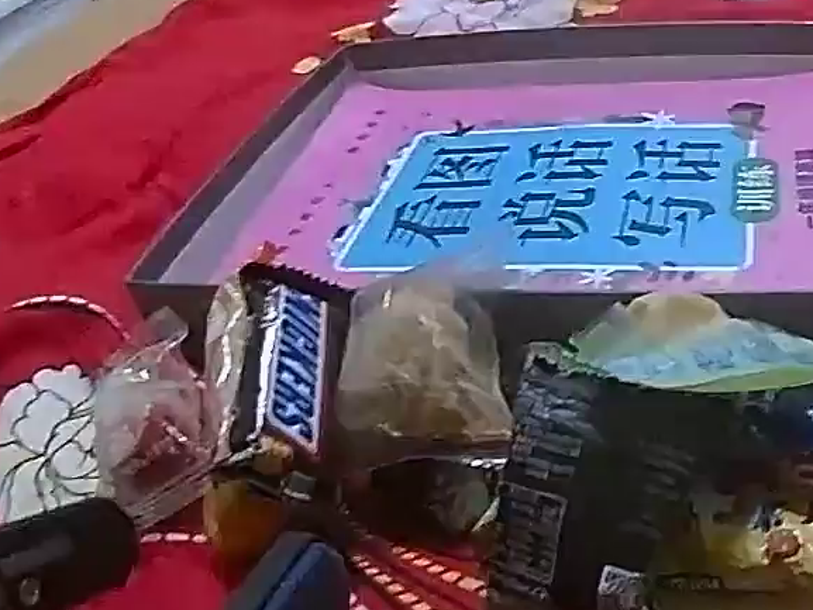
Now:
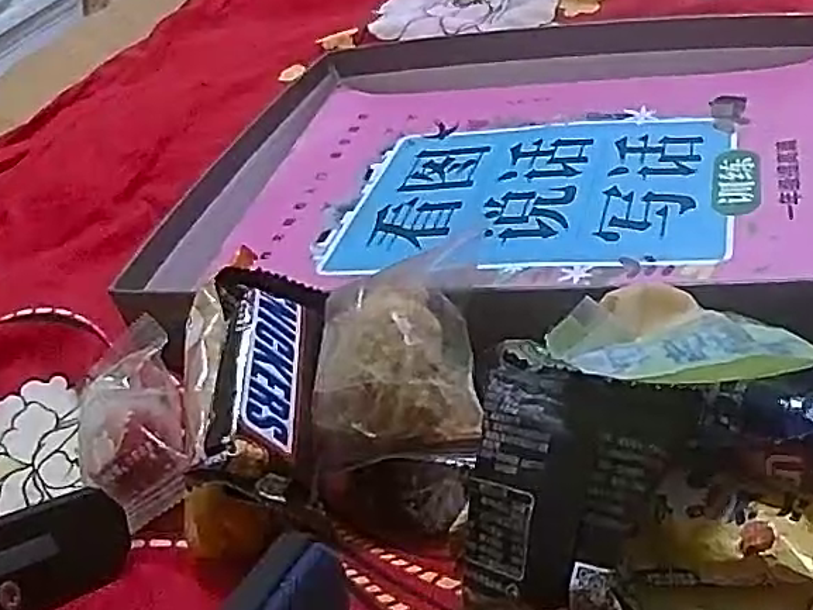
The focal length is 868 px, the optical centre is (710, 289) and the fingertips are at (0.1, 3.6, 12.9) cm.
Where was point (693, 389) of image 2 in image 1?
[723, 398]
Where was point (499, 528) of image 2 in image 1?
[528, 533]
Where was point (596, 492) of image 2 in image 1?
[628, 497]
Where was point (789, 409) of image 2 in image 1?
out of view
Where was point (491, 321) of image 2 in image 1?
[515, 324]
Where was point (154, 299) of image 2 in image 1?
[171, 291]
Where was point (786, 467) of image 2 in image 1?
[812, 475]
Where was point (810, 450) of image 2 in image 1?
out of view
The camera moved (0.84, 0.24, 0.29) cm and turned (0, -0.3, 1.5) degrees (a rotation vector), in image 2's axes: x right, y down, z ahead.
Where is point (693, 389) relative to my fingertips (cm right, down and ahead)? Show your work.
Same point in image 1: (723, 398)
Lens distortion: small
Corrected for the turn = (723, 398) rotated by (0, 0.3, -1.5) degrees = (730, 398)
Disparity in x = 730 - 693 = 37 px
Pixels from centre = 730 - 710 = 20 px
Depth = (focal length × move right - pixels from centre × move ahead) / disparity = (868 × 0.84 - 20 × 0.29) / 37 = (729.12 - 5.8) / 37 = 723.32 / 37 = 19.5 cm
Right of the camera = (x - centre x) × depth / focal length = (693 - 710) × 19.5 / 868 = -0.4 cm
Down from the camera = (y - centre y) × depth / focal length = (389 - 289) × 19.5 / 868 = 2.2 cm
From the fingertips = (right, down, depth) - fingertips = (-0.4, 2.2, 19.5) - (0.1, 3.6, 12.9) = (-0.5, -1.4, 6.6) cm
Between the fingers? no
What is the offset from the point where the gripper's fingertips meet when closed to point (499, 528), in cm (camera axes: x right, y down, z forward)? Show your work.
Same point in image 1: (528, 533)
Lens distortion: small
Corrected for the turn = (528, 533) rotated by (0, 0.3, -1.5) degrees = (539, 537)
Disparity in x = 539 - 499 = 40 px
Pixels from centre = 539 - 710 = -171 px
Depth = (focal length × move right - pixels from centre × move ahead) / disparity = (868 × 0.84 - (-171) × 0.29) / 40 = (729.12 - (-49.59)) / 40 = 778.71 / 40 = 19.5 cm
Right of the camera ≈ -5.0 cm
Down from the camera ≈ 5.6 cm
From the fingertips = (right, down, depth) - fingertips = (-5.0, 5.6, 19.5) - (0.1, 3.6, 12.9) = (-5.1, 2.0, 6.6) cm
Between the fingers? no
